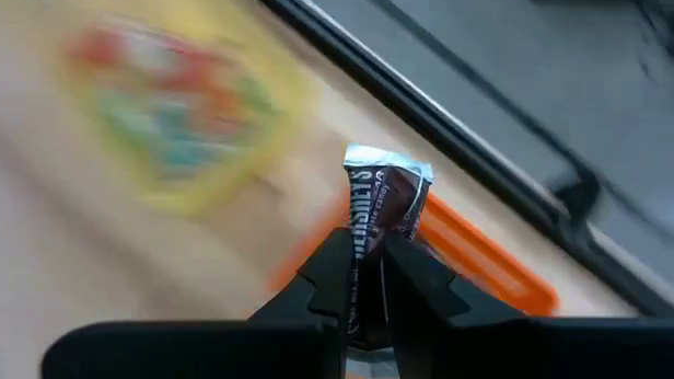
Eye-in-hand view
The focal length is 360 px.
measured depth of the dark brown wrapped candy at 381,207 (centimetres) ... 10.3
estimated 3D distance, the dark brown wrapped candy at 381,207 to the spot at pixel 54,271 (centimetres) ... 22.9
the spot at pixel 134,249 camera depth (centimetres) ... 23.7
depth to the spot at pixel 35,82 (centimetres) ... 26.3
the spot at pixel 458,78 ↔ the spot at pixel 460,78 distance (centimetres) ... 0.6
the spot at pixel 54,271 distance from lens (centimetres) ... 22.2
